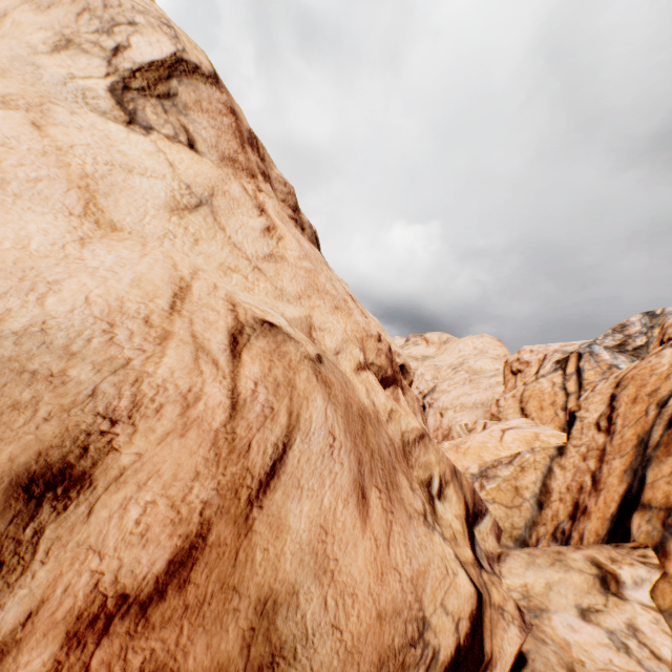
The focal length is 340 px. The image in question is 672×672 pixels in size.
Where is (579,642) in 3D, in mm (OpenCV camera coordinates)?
(5115, 6441, 7070)

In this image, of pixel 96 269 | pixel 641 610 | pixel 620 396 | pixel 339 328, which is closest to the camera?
pixel 96 269

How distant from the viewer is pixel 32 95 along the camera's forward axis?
15.0ft

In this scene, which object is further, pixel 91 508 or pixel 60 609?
pixel 91 508

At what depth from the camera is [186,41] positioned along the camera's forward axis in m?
7.41

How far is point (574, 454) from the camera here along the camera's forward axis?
50.2ft

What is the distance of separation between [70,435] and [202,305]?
5.37 feet

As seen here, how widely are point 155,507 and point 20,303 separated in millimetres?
1964

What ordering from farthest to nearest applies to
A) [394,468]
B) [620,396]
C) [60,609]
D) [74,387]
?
[620,396]
[394,468]
[74,387]
[60,609]

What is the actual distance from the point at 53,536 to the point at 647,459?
564 inches

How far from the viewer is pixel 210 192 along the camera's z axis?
5684 millimetres

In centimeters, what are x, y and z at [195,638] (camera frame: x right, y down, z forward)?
(-97, 210, 233)

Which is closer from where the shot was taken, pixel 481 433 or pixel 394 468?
pixel 394 468

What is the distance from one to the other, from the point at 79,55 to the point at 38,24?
69cm

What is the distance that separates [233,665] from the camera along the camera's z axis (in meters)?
2.48

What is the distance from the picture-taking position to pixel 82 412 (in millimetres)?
2510

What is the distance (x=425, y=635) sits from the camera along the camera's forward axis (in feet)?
12.7

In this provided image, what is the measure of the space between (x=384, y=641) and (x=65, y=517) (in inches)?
127

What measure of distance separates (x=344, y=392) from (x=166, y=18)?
29.4 ft

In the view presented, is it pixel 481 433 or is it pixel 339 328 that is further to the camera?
pixel 481 433

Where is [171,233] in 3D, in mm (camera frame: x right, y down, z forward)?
(-2310, -1439, 4723)

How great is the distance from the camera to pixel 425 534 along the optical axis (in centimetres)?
454

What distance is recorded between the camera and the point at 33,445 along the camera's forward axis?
225 cm
